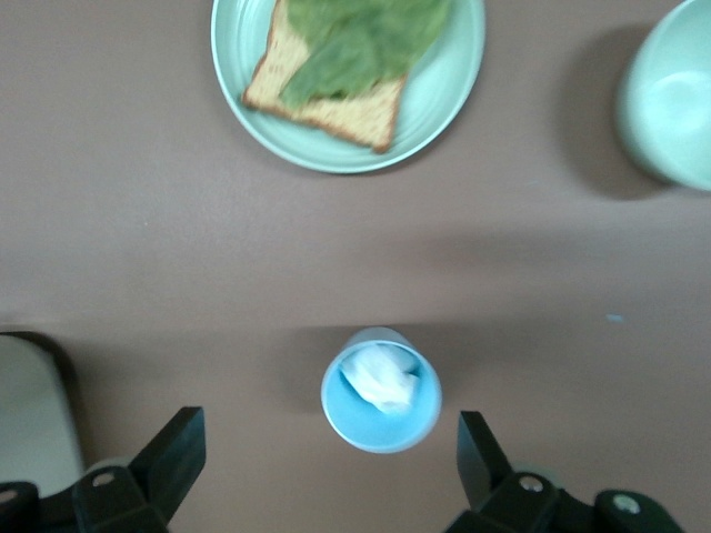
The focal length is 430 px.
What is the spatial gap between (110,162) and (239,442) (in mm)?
261

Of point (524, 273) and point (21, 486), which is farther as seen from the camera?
point (524, 273)

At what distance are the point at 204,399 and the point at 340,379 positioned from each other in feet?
0.428

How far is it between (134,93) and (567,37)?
347mm

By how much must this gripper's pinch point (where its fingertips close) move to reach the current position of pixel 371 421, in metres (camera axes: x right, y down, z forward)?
(0.020, 0.048, 0.153)

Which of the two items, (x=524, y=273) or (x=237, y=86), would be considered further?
(x=524, y=273)

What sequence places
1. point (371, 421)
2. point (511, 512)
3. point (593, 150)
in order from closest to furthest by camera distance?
1. point (511, 512)
2. point (371, 421)
3. point (593, 150)

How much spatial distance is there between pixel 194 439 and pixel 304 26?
0.286 meters

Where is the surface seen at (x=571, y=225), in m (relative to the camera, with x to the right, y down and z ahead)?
(0.174, -0.037, 0.350)

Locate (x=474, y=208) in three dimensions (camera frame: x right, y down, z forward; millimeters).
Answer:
(94, -51, 351)

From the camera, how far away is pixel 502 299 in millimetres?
358

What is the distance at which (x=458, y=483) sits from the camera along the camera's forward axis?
0.377 metres

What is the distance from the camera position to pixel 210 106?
0.345 m

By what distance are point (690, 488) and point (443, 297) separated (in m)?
0.275

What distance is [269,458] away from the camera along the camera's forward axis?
0.377 m

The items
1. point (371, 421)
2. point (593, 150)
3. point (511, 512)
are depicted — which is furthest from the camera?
point (593, 150)

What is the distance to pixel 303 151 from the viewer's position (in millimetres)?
333

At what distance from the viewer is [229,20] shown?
0.324 meters

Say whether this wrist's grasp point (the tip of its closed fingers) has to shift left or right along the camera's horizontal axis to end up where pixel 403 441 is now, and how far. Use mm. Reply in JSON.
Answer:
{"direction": "right", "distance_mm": 41}

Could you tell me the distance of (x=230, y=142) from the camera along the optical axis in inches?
13.70

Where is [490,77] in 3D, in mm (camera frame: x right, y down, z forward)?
(104, -154, 339)

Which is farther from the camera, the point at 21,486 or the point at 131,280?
the point at 131,280

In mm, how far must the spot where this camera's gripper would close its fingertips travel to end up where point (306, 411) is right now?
219

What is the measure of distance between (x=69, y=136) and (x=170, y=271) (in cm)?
13.7

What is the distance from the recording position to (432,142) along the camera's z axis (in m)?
0.346

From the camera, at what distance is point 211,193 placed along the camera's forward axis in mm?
353

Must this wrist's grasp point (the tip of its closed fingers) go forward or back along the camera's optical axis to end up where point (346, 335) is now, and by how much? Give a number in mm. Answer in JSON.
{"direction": "forward", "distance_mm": 200}
